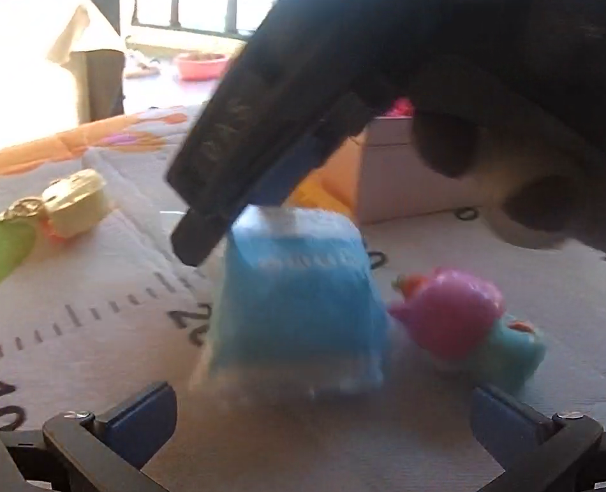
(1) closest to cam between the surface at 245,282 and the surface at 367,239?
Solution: surface at 245,282
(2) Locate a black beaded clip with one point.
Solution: not in view
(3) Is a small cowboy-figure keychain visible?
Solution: nope
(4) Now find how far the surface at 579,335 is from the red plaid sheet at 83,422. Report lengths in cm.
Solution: not found
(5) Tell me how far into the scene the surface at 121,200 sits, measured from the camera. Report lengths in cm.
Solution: 30.4
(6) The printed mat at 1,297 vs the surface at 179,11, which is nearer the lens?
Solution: printed mat at 1,297
